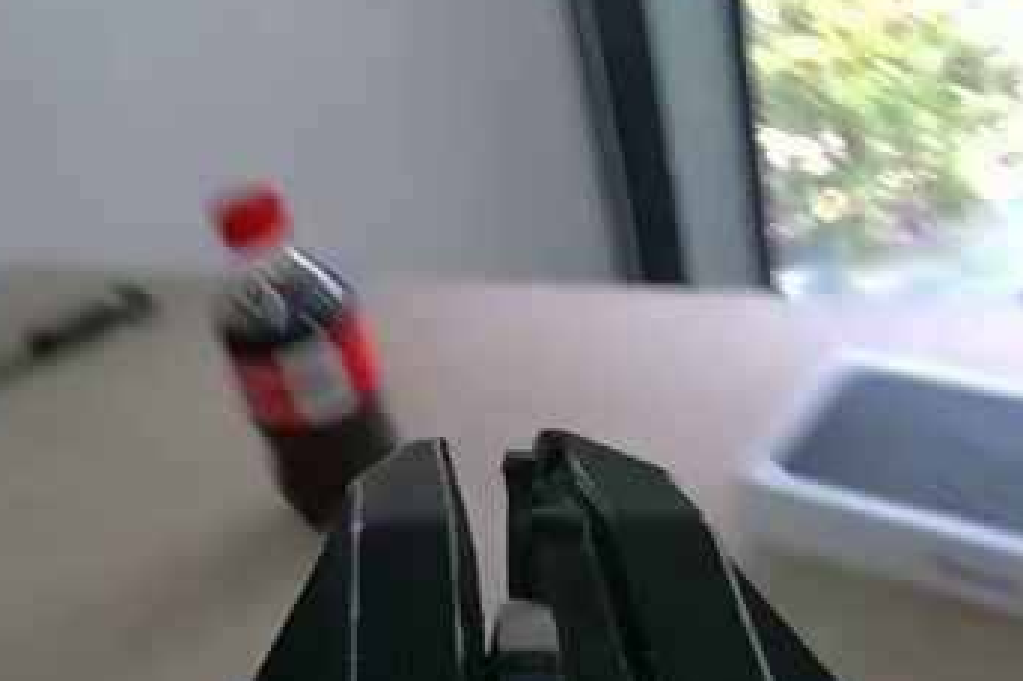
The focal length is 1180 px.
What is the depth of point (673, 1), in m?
0.803
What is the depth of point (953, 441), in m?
0.409
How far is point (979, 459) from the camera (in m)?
0.399
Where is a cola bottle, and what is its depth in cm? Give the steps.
Pixel: (292, 337)
Edges: (237, 374), (363, 329)
Span in pixels = √((363 - 237)² + (374 - 329)²) = 134 px
True span ≈ 5.4 cm
Distance from the camera = focal length · true span / span in pixels = 1180 · 5.4 / 134 = 47.6 cm
